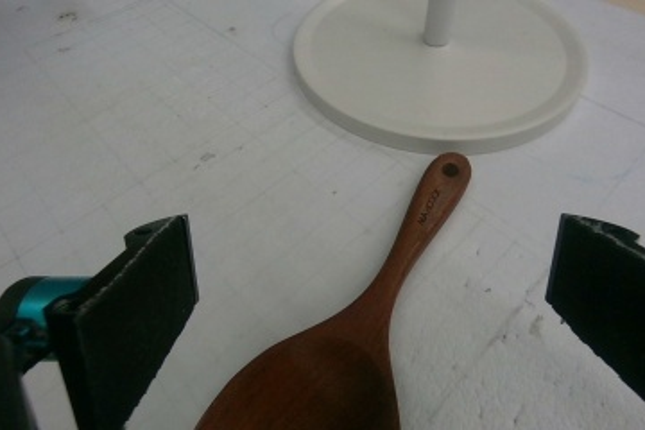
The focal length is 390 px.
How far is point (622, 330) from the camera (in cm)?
7.4
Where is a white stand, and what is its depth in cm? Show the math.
Pixel: (463, 83)
Edge pixels: (298, 77), (584, 77)
Span in the image = 584 - 298 = 286 px
Actual span: about 18.9 cm
Distance = focal length * actual span / span in the image = 390 * 18.9 / 286 = 25.8 cm
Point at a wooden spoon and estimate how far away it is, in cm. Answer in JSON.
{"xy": [314, 386], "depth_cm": 14.9}
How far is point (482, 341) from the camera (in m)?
0.169
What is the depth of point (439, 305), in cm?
17.9
